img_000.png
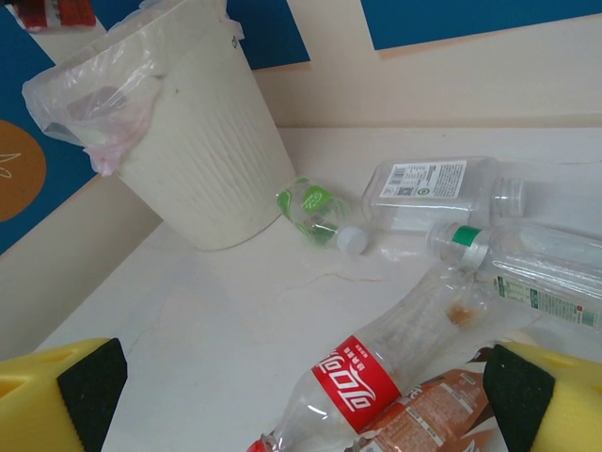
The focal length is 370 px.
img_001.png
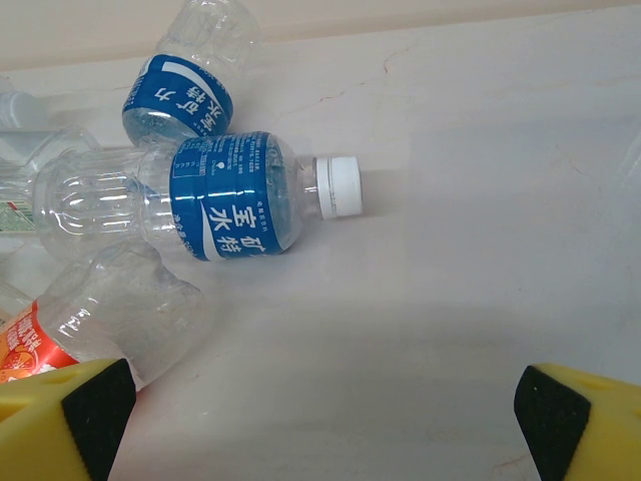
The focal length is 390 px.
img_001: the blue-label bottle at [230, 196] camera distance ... 18 centimeters
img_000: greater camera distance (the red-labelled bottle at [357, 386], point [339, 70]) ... Point [339, 70]
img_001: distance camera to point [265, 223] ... 18 centimeters
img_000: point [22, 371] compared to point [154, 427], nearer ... Point [22, 371]
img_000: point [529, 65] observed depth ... 43 centimeters
